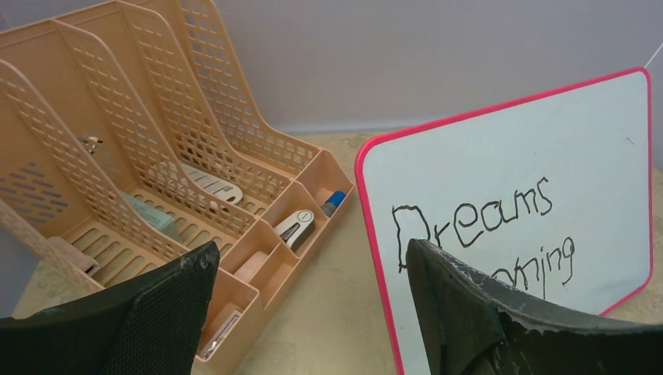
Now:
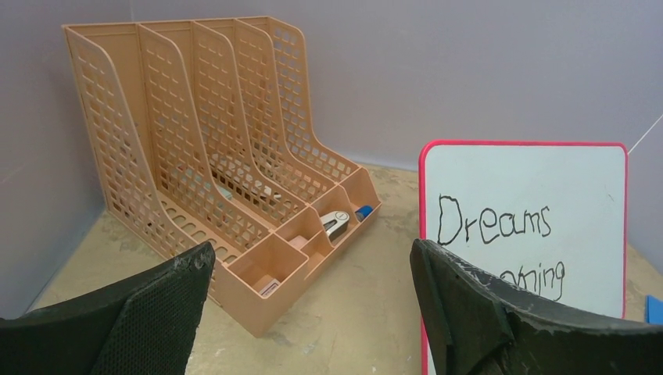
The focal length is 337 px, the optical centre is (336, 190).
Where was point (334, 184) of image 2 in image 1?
[289, 181]
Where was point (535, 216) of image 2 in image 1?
[530, 193]
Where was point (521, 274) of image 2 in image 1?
[518, 267]
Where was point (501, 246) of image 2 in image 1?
[487, 243]
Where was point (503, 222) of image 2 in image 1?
[487, 214]
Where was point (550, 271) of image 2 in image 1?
[556, 252]
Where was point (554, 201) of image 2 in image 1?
[554, 167]
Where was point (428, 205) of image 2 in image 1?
[378, 226]
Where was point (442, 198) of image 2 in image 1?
[396, 210]
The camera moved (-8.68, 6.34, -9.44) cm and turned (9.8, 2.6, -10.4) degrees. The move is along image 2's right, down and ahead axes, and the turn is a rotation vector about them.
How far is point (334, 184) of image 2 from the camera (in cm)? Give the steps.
Same point in image 1: (289, 181)
Lens distortion: small
Without the rotation = (289, 181) rotated by (-9.8, -2.6, 10.4) degrees = (270, 229)
Parallax in x = 270 − 334 = -64 px
Pixels from centre = 270 − 336 = -66 px
Depth = (focal length × move right − pixels from centre × move ahead) ÷ parallax = (337 × (-8.68) − (-66) × (-9.44)) ÷ (-64) = (-2925.16 − 623.04) ÷ (-64) = -3548.2 ÷ (-64) = 55.4 cm
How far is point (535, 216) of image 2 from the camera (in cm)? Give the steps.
Same point in image 1: (530, 193)
Lens distortion: small
Without the rotation = (530, 193) rotated by (-9.8, -2.6, 10.4) degrees = (506, 284)
Parallax in y = 284 − 216 = 68 px
Pixels from centre = 284 − 190 = 94 px
Depth = (focal length × move down − pixels from centre × move ahead) ÷ parallax = (337 × 6.34 − 94 × (-9.44)) ÷ 68 = (2136.58 − (-887.36)) ÷ 68 = 3023.94 ÷ 68 = 44.5 cm
